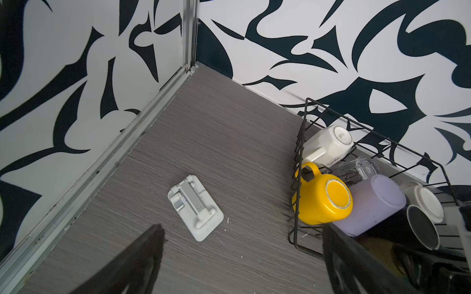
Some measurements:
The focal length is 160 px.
1. In image terms, is the yellow mug seen at x=322, y=201 left of the end effector? (yes/no)
No.
2. Between the lilac tumbler seen at x=369, y=206 and the white folding stand seen at x=195, y=207, which sits closer to the tool tip? Answer in a sentence.
Between the lilac tumbler seen at x=369, y=206 and the white folding stand seen at x=195, y=207, my fingertips are closest to the white folding stand.
3. How far is the fingertip position from the faceted white mug seen at x=326, y=142? Round it. Answer in a sentence.
The faceted white mug seen at x=326, y=142 sits 34 centimeters from the gripper's fingertips.
4. In gripper-forward terms, how far away is the yellow mug seen at x=322, y=201 from the tips? Round it. Answer in a sentence.
The remaining forward travel before the fingers are even with the yellow mug seen at x=322, y=201 is 16 centimeters.
